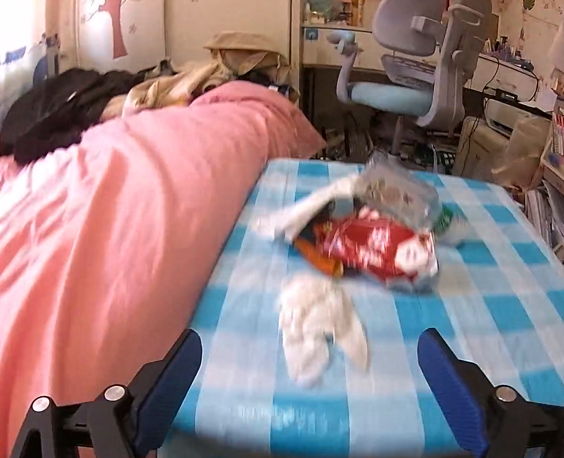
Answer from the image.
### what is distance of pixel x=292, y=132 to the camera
about 78.8 cm

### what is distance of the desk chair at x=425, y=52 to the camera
about 66.4 cm

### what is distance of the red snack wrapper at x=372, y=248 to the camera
about 30.9 cm

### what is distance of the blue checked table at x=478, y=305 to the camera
about 26.2 cm

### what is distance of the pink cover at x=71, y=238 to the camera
about 27.3 cm

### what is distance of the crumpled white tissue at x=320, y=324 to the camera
about 24.4 cm

